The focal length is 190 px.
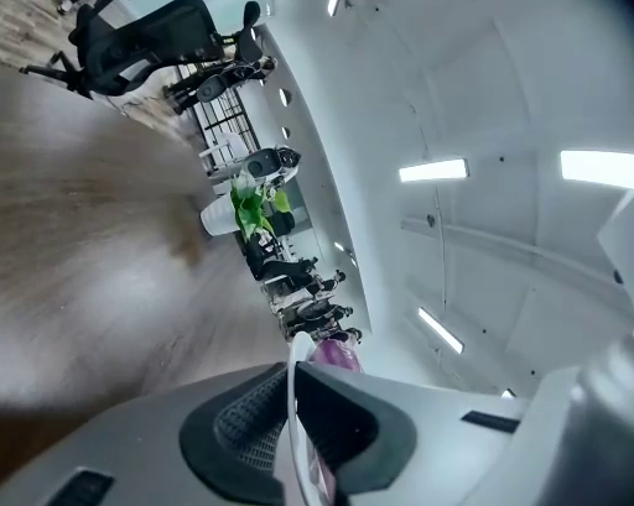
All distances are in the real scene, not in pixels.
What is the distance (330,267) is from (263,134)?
13.872ft

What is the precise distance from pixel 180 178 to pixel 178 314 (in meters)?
0.351

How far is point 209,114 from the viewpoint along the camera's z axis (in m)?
3.204

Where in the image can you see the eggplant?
(337,356)

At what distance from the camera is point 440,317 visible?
12.178 feet

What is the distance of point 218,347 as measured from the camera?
30.1 cm

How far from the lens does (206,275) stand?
0.368 meters

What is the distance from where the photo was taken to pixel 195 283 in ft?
1.024

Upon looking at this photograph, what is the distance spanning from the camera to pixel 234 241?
2.184 ft

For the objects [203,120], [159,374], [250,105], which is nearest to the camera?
[159,374]

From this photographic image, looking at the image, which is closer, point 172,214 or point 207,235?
point 172,214

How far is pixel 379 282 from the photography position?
4.757 metres

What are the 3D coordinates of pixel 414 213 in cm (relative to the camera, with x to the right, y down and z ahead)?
(208.2, -86.4, 387.7)

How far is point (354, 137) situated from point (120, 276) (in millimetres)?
4475

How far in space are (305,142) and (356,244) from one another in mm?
3093

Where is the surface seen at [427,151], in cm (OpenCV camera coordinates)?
(189.1, -172.2, 284.4)

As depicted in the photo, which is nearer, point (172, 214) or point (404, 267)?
point (172, 214)

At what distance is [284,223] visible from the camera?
11.334 feet
